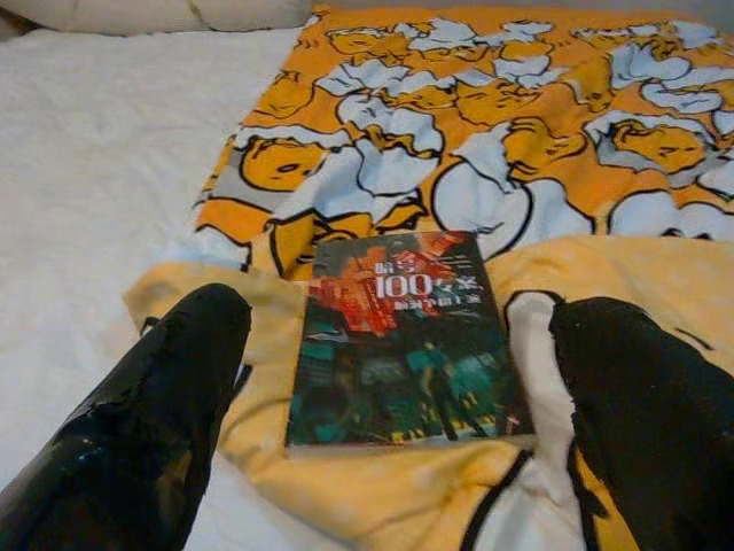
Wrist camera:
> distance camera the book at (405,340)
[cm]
31.8
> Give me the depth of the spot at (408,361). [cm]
30.3
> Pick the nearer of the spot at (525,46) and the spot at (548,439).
spot at (548,439)
